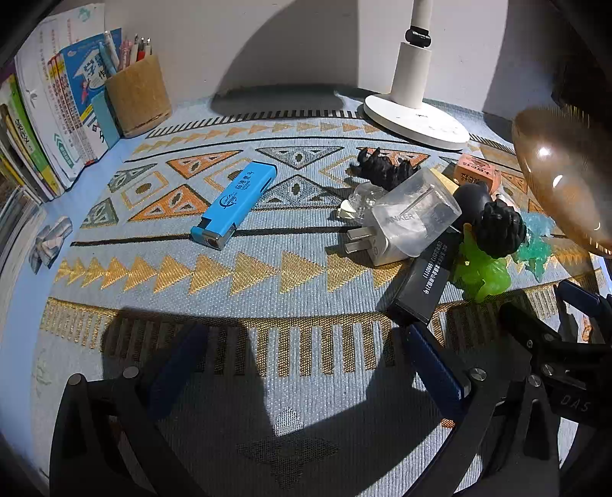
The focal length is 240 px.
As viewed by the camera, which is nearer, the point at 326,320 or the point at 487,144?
the point at 326,320

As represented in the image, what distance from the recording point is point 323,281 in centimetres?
12.9

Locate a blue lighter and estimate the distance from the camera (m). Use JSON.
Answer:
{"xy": [237, 203], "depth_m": 0.147}

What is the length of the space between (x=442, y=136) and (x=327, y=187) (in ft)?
0.57

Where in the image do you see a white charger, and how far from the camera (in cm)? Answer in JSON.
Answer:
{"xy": [406, 226], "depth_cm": 11.7}

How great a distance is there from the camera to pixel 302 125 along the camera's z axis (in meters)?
0.24

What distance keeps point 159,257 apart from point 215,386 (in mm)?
92

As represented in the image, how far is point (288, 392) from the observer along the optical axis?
9.5cm

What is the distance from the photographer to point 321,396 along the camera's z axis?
94mm

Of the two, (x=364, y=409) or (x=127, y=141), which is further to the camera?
(x=127, y=141)

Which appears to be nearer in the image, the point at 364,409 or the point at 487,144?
the point at 364,409

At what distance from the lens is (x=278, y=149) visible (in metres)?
0.21

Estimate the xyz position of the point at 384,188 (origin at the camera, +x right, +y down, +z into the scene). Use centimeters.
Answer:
(5.5, -4.6, 14.8)

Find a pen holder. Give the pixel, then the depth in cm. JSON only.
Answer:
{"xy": [138, 99], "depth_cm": 22.6}

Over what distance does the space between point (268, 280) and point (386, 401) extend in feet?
0.29

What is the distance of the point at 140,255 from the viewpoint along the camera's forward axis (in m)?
0.14

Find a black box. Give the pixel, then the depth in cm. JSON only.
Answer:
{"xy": [425, 283], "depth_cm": 11.3}

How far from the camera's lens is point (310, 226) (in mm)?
152

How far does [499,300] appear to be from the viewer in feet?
0.39

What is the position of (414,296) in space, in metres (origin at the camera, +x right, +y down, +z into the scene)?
(0.056, 0.021, 0.109)

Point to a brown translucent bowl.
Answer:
(566, 176)

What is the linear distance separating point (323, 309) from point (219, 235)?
0.07m
